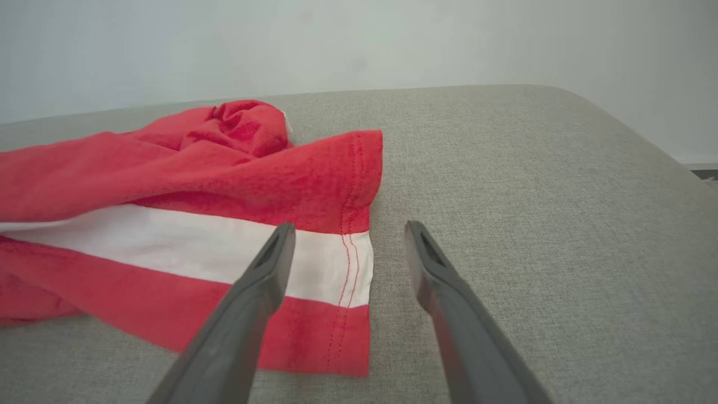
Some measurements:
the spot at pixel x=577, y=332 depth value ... 14.1 cm
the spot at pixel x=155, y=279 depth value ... 14.3 cm
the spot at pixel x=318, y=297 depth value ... 14.3 cm
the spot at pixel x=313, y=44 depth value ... 51.5 cm
